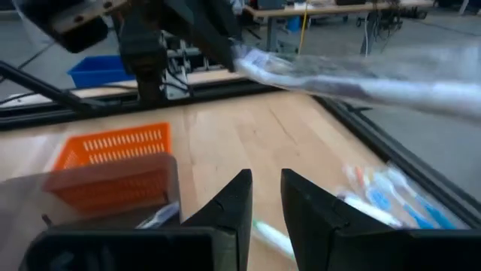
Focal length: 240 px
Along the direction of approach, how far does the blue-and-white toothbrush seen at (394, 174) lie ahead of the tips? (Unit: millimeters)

209 millimeters

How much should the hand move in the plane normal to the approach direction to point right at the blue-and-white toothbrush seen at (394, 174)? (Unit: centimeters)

right by 20.8 centimeters; down by 11.6 centimeters

